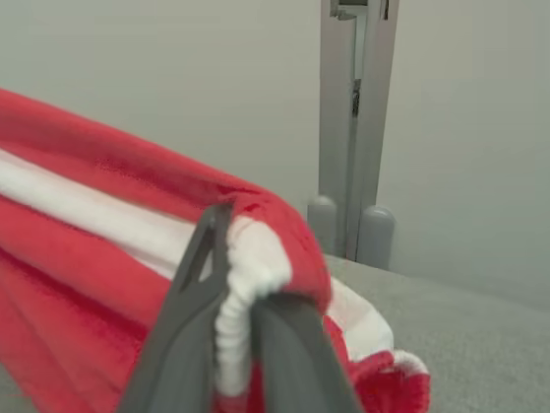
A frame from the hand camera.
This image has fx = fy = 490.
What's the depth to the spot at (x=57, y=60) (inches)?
About 26.5 inches from the camera.
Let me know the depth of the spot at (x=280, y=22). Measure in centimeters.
Approximately 53.0 centimeters.
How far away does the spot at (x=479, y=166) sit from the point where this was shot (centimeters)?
About 53.2 centimeters from the camera.
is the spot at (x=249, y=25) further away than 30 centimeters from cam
Yes.
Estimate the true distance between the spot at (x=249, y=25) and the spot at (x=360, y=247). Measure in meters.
They're about 0.308 meters apart.
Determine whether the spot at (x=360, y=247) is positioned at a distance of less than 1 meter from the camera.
Yes.
